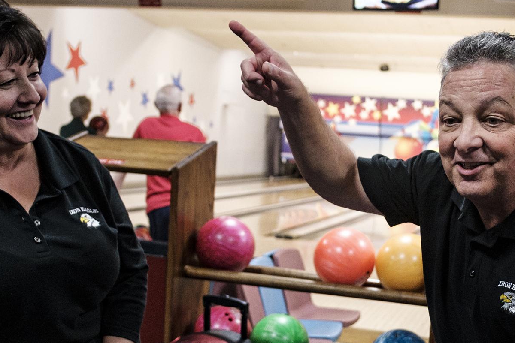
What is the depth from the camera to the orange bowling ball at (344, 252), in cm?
254.5
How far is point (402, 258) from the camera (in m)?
2.420
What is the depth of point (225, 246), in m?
2.591
